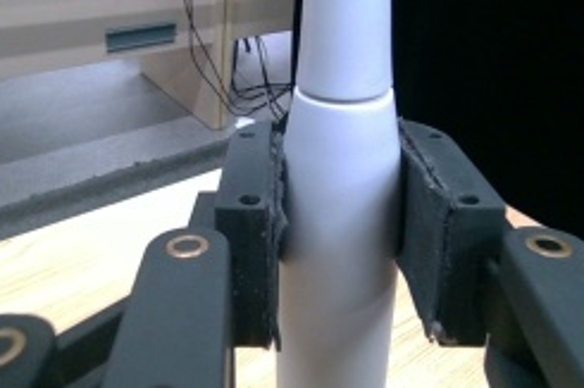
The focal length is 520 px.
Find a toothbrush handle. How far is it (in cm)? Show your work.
Location: (337, 243)
Edge pixels: (284, 133), (399, 138)
Span in pixels = sqrt((399 - 284)^2 + (138 - 133)^2) = 115 px
Physical span ≈ 2.1 cm
Distance = focal length * physical span / span in pixels = 520 * 2.1 / 115 = 9.5 cm
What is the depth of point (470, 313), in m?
0.079
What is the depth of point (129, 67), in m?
2.184
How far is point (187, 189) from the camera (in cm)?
51.1
